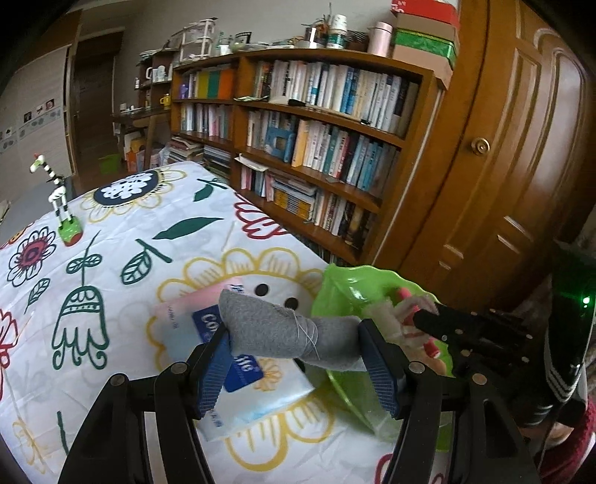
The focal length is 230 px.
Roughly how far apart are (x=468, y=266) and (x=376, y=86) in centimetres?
81.3

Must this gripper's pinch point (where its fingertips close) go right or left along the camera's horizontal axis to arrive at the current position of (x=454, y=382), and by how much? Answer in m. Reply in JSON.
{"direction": "right", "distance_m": 0.060}

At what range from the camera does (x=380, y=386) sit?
0.080 m

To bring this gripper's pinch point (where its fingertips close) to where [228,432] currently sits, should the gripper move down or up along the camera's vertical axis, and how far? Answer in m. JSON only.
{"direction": "down", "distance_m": 0.078}

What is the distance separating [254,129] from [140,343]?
42.73 inches

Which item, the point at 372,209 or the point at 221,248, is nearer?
the point at 221,248

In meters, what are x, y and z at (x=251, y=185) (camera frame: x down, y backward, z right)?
(-0.423, -1.191, -0.262)

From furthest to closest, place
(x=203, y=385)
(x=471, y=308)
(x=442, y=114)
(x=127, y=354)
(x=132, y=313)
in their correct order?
(x=471, y=308) > (x=442, y=114) > (x=132, y=313) > (x=127, y=354) > (x=203, y=385)

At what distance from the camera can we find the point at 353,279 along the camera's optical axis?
0.253 meters

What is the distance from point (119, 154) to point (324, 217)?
8.828ft

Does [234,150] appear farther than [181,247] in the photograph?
Yes

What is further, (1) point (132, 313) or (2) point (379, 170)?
(2) point (379, 170)

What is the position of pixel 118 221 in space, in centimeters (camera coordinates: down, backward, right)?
(-6.8, -29.2, -30.3)

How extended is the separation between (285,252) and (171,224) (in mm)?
184

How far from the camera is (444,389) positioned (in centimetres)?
6.3

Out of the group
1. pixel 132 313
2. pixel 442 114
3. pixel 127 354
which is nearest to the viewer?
pixel 127 354

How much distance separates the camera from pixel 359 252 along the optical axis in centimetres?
95.1

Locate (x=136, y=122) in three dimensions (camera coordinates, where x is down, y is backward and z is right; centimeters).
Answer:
(-100.2, -109.9, -116.3)

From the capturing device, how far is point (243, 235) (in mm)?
327

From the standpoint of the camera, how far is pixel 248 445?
14.4 cm

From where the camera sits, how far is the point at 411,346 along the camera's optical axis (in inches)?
7.11

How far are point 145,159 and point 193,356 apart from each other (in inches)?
73.61

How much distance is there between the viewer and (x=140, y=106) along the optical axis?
5.130 feet

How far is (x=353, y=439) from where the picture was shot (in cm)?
16.1

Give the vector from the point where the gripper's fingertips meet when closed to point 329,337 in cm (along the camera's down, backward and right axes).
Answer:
(0.4, 1.7, 1.6)

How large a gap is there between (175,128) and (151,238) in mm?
1552

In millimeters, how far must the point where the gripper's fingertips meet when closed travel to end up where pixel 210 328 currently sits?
78
